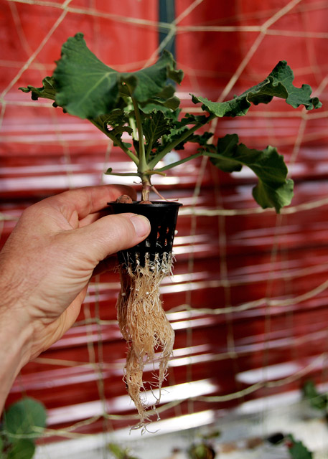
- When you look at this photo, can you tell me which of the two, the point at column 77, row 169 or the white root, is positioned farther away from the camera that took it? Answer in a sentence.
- For the point at column 77, row 169 versus the white root, the deeper object is the point at column 77, row 169.
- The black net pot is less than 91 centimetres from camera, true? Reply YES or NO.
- YES
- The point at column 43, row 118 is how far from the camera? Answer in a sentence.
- The camera is separated from the point at column 43, row 118 by 59.1 centimetres.
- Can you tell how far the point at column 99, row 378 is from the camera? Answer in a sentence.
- The camera is separated from the point at column 99, row 378 by 62.7 centimetres.
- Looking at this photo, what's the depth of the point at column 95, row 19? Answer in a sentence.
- In camera coordinates, the point at column 95, row 19 has a depth of 59.5 centimetres.
